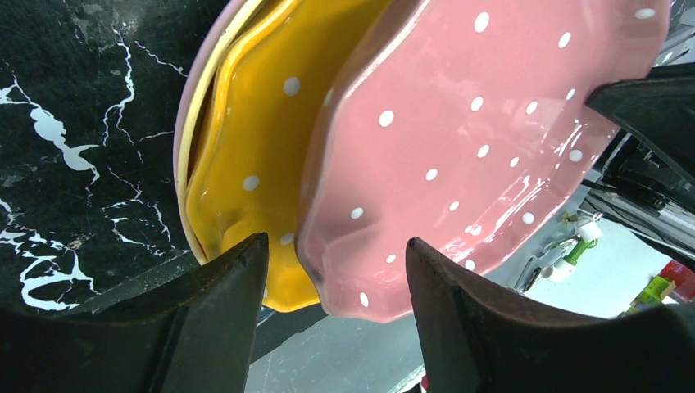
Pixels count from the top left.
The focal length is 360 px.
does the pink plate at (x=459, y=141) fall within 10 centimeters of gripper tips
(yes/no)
Yes.
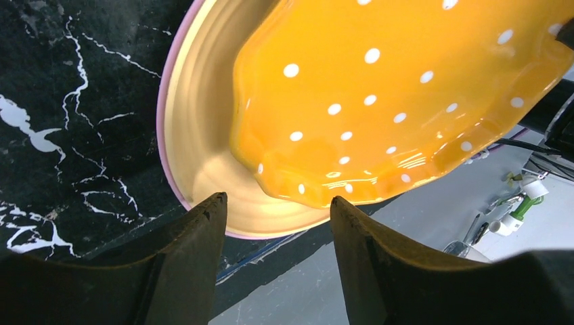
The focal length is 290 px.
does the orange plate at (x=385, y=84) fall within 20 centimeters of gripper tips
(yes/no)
Yes.
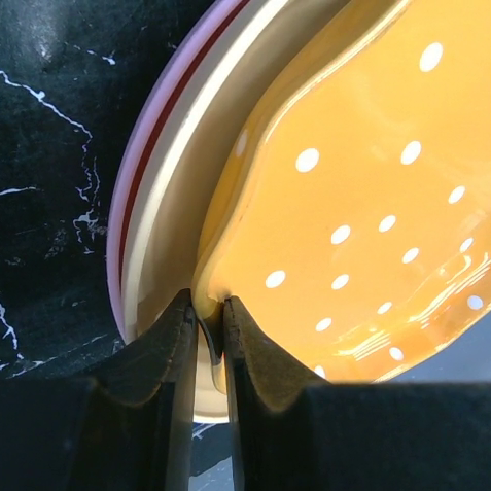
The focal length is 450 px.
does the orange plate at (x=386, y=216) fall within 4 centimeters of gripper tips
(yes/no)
No.
